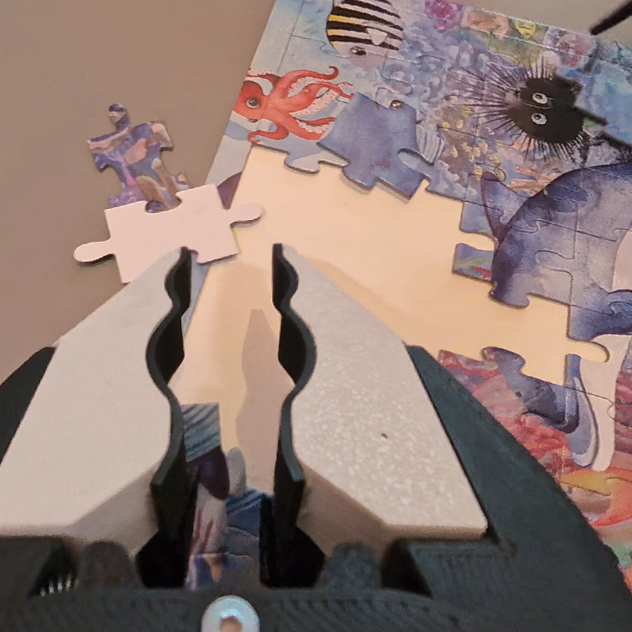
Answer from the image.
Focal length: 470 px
Distance from camera to the surface at (220, 30): does it exceed 0.5 metres? True or false?
false
Which is nearer in depth, the part-built sea-creature jigsaw puzzle at pixel (432, 79) or the surface at (211, 488)?
the surface at (211, 488)
Kindly provide the distance between the surface at (220, 30) and the surface at (310, 56). In m, please.
0.046 metres
